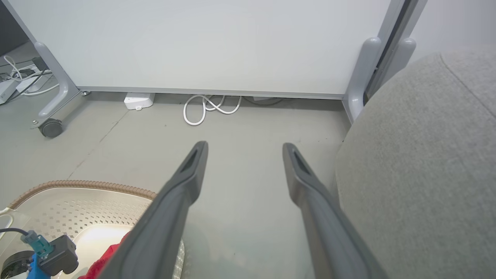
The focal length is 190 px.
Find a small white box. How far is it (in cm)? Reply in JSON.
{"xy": [139, 101], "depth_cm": 66.8}
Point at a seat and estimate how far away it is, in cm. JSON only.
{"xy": [426, 163], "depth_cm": 14.5}
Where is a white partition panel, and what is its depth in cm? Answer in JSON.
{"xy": [193, 43], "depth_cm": 49.5}
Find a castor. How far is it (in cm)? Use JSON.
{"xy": [50, 127], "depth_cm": 58.7}
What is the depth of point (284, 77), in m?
0.534
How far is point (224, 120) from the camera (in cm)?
61.6
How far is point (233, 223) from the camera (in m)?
0.402
